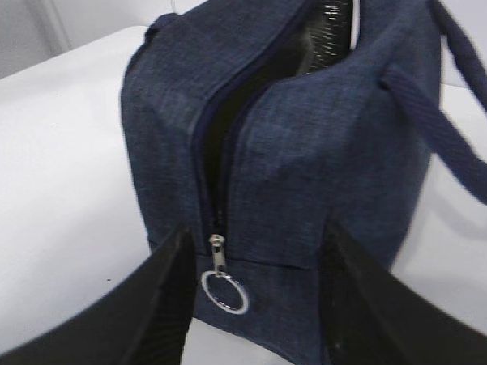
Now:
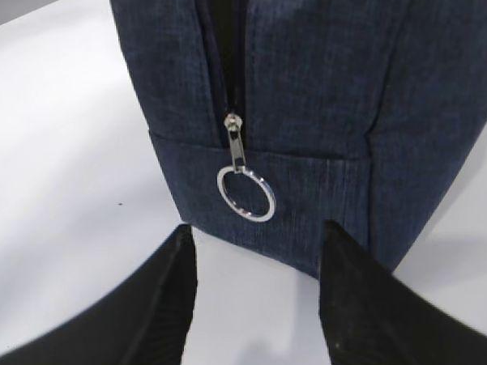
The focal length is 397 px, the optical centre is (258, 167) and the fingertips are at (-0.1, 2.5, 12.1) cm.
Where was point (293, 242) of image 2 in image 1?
[262, 328]
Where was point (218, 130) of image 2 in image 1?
[205, 244]
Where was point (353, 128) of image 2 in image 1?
[306, 250]
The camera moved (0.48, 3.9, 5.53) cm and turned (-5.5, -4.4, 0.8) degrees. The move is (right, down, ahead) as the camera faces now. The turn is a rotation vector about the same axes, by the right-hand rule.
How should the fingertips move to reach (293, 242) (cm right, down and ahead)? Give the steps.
Same point in image 1: (262, 328)
Lens distortion: small
Corrected for the turn = (262, 328) rotated by (5.5, 4.4, -0.8) degrees = (294, 285)
Parallax in y = 285 − 242 = 43 px
Pixels from centre = 285 − 167 = 118 px
Depth = (focal length × move down − pixels from centre × move ahead) ÷ parallax = (397 × 3.9 − 118 × 5.53) ÷ 43 = (1548.3 − 652.54) ÷ 43 = 895.76 ÷ 43 = 20.8 cm
Right of the camera = (x − centre x) × depth ÷ focal length = (293 − 258) × 20.8 ÷ 397 = 1.8 cm
Down from the camera = (y − centre y) × depth ÷ focal length = (242 − 167) × 20.8 ÷ 397 = 3.9 cm
Offset = (right, down, depth) − fingertips = (1.8, 3.9, 20.8) − (-0.1, 2.5, 12.1) = (1.9, 1.4, 8.7) cm
Would the fingertips close on that exact spot? no
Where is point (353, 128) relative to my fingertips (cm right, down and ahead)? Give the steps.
Same point in image 1: (306, 250)
Lens distortion: small
Corrected for the turn = (306, 250) rotated by (5.5, 4.4, -0.8) degrees = (337, 211)
Parallax in y = 211 − 128 = 83 px
Pixels from centre = 211 − 167 = 44 px
Depth = (focal length × move down − pixels from centre × move ahead) ÷ parallax = (397 × 3.9 − 44 × 5.53) ÷ 83 = (1548.3 − 243.32) ÷ 83 = 1304.98 ÷ 83 = 15.7 cm
Right of the camera = (x − centre x) × depth ÷ focal length = (353 − 258) × 15.7 ÷ 397 = 3.8 cm
Down from the camera = (y − centre y) × depth ÷ focal length = (128 − 167) × 15.7 ÷ 397 = -1.5 cm
Offset = (right, down, depth) − fingertips = (3.8, -1.5, 15.7) − (-0.1, 2.5, 12.1) = (3.9, -4.0, 3.6) cm
Would the fingertips close on that exact spot? no
